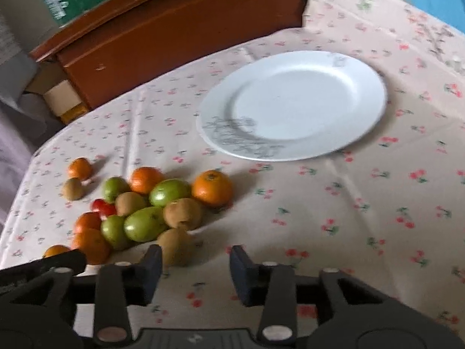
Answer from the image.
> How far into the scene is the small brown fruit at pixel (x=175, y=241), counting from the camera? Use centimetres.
19.6 centimetres
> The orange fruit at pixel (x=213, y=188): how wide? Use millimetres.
33 millimetres
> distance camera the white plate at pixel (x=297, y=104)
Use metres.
0.273 metres
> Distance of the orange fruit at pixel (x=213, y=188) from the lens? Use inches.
8.6 inches
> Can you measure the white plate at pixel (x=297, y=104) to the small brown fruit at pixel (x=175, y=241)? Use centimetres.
18.9 centimetres
